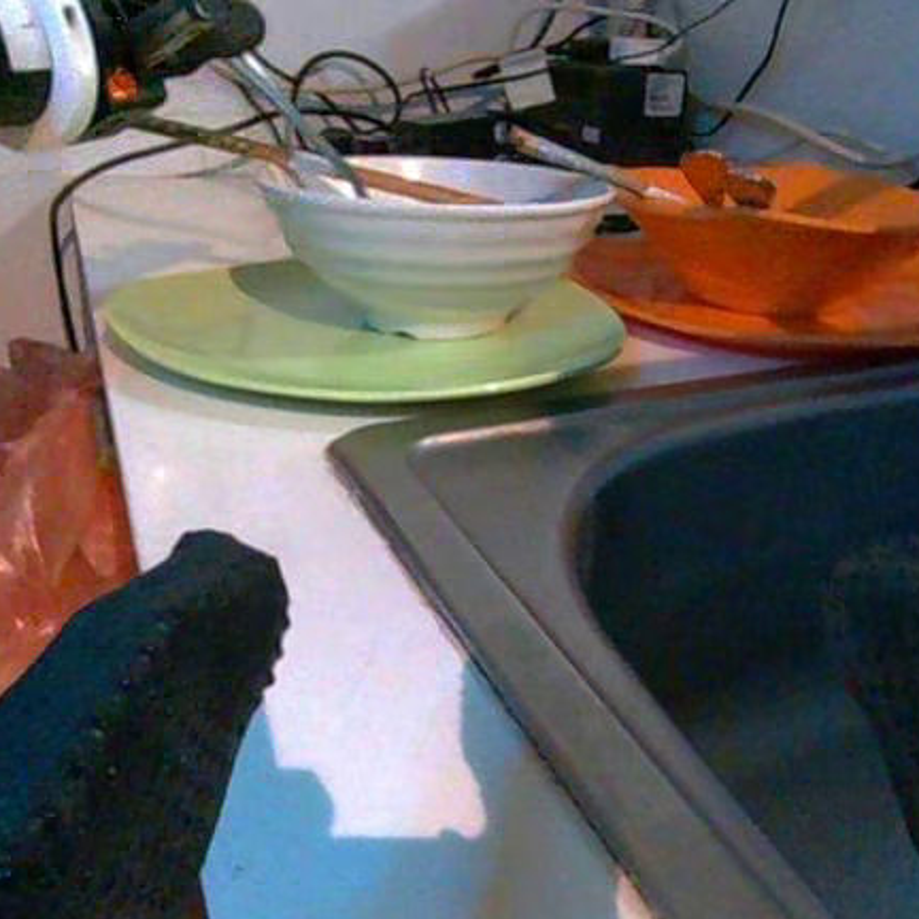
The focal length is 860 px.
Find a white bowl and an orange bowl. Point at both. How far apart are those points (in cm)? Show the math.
White bowl: at (435, 271), depth ≈ 34.5 cm
Orange bowl: at (851, 235), depth ≈ 38.6 cm
Gap in the image plane ≈ 18.9 cm
Depth gap = 38.6 − 34.5 = 4.1 cm
Total distance = √(gap in the image plane² + depth gap²) = √(18.9² + 4.1²) = 19.3 cm
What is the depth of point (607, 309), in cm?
41.6
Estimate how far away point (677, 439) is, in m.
0.33
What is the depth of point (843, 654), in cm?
9.7
